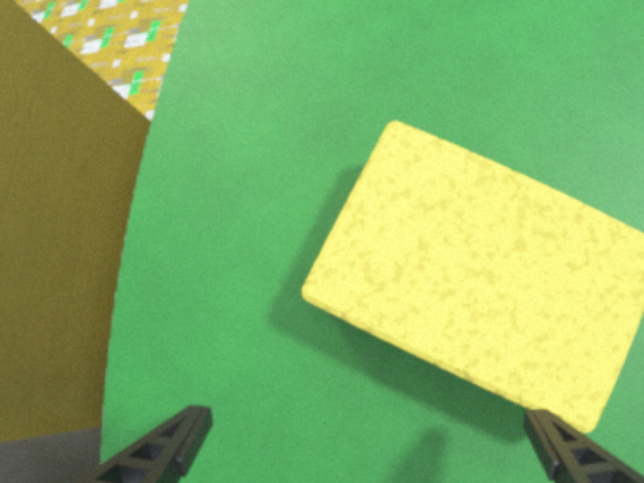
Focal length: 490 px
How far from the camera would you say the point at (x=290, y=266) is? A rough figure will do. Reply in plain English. The range from the camera to the point at (x=290, y=266) is 8 inches.
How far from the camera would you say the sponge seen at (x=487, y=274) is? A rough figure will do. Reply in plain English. The range from the camera to the sponge seen at (x=487, y=274) is 6 inches.
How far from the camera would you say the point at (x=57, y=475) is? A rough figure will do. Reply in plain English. The range from the camera to the point at (x=57, y=475) is 14 inches.
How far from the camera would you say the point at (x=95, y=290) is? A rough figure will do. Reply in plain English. The range from the camera to the point at (x=95, y=290) is 27 inches.
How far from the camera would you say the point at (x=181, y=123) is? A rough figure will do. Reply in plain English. The range from the camera to the point at (x=181, y=123) is 9 inches.
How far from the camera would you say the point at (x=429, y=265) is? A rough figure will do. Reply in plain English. The range from the camera to the point at (x=429, y=265) is 6 inches.
